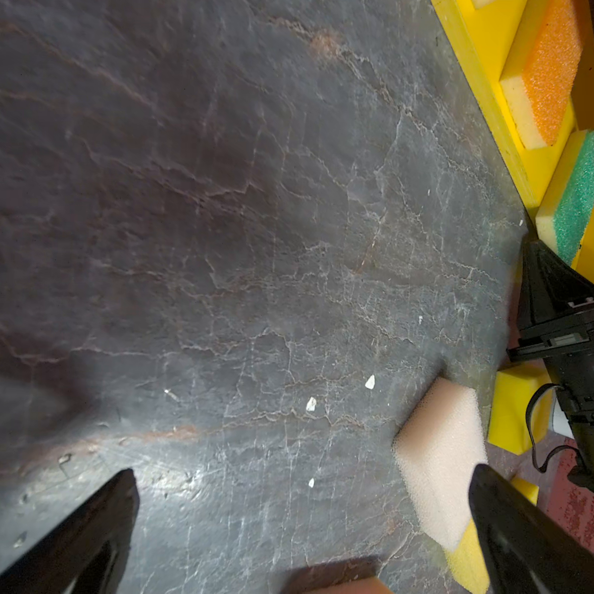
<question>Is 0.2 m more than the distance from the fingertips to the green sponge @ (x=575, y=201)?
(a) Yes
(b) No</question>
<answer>b</answer>
